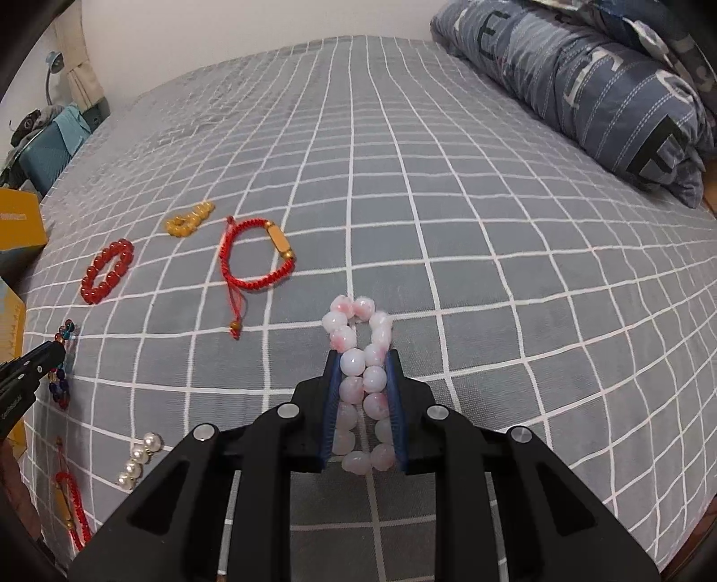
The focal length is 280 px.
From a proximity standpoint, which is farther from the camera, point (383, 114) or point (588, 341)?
point (383, 114)

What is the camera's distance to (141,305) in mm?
158

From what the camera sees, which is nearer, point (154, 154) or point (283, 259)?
point (283, 259)

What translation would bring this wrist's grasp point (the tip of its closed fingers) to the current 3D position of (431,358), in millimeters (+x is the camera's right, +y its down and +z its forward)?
(33, -2, 9)

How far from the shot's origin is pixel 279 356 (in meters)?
0.140

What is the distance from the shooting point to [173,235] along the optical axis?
0.662 ft

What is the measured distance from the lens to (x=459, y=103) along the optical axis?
15.56 inches

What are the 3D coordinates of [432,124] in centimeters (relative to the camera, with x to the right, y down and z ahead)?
(9.2, -23.2, 32.4)

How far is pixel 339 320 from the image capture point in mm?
131

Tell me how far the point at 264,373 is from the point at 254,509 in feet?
0.331

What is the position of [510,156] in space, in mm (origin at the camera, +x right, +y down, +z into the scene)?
(171, -161, 266)

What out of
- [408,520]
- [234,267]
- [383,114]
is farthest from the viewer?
[383,114]

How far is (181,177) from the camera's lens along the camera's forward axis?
270 millimetres

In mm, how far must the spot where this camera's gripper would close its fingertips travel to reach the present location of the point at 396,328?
30

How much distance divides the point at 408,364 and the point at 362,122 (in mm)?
331

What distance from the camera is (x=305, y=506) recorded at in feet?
0.323

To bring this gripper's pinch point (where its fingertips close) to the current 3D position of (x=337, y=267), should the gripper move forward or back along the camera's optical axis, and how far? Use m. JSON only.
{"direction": "forward", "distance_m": 0.042}

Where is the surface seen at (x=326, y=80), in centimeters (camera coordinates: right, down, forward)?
(-8.9, -47.8, 48.7)

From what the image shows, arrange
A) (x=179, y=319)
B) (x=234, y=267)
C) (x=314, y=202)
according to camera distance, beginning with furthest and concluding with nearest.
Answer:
(x=314, y=202) > (x=234, y=267) > (x=179, y=319)

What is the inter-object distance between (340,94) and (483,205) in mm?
402

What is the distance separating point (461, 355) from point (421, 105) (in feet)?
1.379

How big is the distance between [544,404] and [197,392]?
0.630 ft

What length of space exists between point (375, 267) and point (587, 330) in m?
0.151

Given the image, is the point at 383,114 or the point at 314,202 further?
the point at 383,114

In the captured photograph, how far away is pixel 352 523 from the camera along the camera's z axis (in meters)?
0.094

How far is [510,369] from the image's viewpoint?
0.133 meters

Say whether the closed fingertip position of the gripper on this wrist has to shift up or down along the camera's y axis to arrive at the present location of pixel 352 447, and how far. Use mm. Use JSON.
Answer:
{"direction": "down", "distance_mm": 29}
